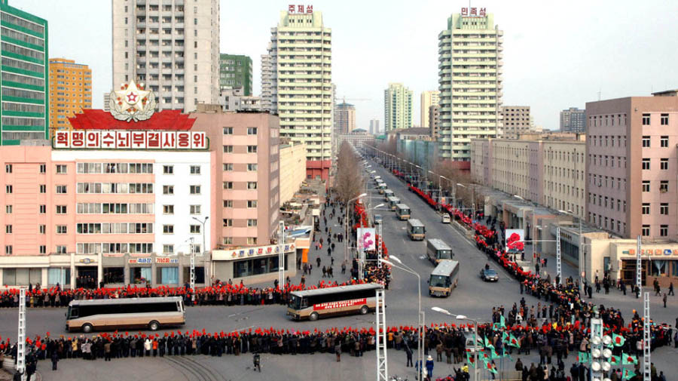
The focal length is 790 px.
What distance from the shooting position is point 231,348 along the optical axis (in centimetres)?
4275

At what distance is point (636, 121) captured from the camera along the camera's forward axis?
68.2 m

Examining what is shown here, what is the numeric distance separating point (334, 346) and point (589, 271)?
3133 centimetres

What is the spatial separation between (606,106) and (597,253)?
55.4 feet

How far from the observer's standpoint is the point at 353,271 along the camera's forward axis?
2594 inches

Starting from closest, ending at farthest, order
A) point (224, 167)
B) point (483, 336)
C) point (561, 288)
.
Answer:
point (483, 336), point (561, 288), point (224, 167)

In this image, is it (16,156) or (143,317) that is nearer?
(143,317)

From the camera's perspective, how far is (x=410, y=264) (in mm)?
73750

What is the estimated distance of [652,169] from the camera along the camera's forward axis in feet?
225

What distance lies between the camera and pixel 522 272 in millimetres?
62781

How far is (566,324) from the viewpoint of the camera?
1777 inches

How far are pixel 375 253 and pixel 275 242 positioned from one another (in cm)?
987

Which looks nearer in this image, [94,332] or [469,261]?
[94,332]

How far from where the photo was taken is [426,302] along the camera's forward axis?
56062 mm

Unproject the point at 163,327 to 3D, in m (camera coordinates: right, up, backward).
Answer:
(-10.62, -8.28, -47.75)

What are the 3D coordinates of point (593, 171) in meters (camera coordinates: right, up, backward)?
(25.49, 1.89, -79.31)

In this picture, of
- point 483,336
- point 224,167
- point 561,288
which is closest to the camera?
point 483,336

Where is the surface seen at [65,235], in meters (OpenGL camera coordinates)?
(-21.58, -3.51, -62.53)

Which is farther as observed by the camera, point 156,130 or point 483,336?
point 156,130

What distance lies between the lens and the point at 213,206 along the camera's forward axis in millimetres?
65188

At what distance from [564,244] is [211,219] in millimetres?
33700

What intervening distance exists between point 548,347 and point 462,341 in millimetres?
4592

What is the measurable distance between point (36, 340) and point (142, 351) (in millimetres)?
5438
